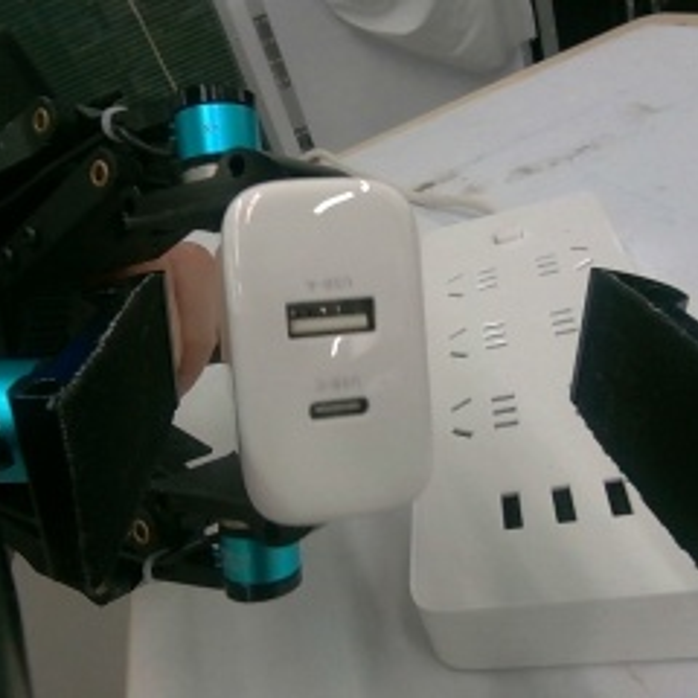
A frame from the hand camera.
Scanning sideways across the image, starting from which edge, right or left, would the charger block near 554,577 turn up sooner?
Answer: right
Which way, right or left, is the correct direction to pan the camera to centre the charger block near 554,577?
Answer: right
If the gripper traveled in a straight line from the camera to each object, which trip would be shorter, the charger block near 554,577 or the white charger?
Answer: the white charger
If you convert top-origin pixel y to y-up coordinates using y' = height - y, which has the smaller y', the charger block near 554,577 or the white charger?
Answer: the charger block
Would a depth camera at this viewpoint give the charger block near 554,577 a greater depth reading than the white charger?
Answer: yes
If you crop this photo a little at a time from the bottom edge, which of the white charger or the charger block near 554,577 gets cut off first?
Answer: the charger block
